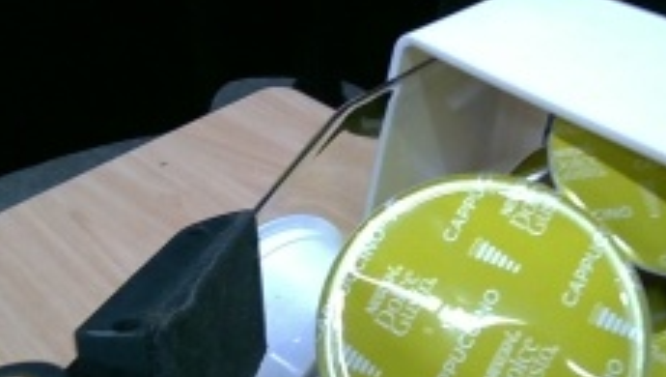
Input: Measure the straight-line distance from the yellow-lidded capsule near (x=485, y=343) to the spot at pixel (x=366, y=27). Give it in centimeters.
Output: Best guess: 149.9 cm.
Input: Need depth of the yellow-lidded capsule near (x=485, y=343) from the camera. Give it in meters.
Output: It's roughly 0.096 m from the lens.
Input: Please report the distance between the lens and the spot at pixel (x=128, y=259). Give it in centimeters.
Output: Estimated at 44.2 cm.
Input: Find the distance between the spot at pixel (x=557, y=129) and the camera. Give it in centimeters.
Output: 13.4 cm.
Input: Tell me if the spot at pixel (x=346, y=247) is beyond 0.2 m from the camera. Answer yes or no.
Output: no
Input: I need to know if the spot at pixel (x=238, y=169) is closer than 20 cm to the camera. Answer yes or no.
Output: no
